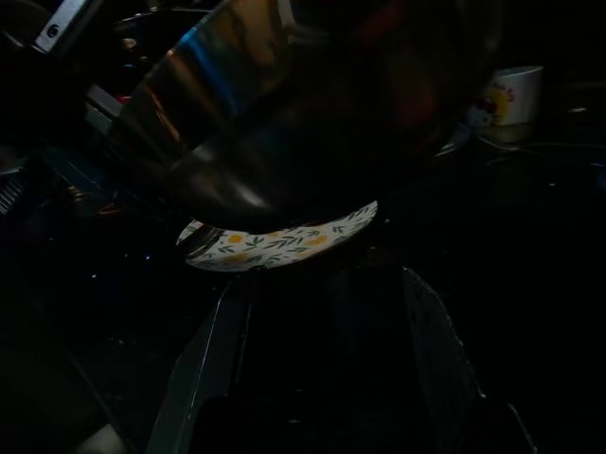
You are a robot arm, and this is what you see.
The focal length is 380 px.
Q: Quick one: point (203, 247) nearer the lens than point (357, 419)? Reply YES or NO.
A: NO
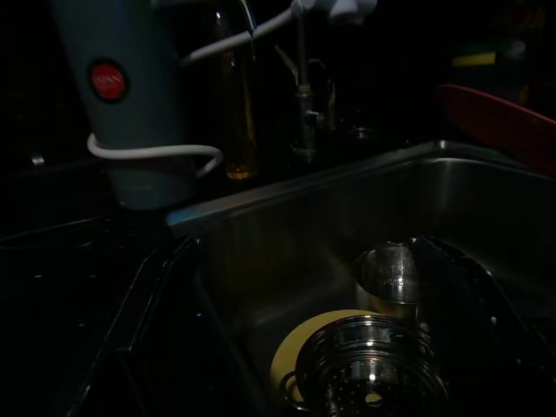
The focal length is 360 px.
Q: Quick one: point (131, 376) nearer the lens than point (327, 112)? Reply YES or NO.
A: YES
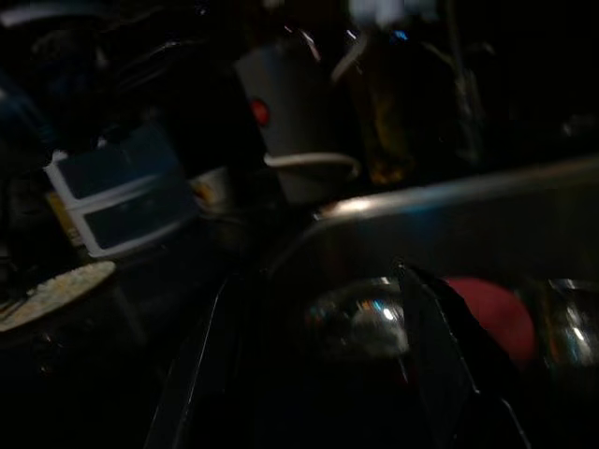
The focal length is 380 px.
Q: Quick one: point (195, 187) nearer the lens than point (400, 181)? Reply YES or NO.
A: NO
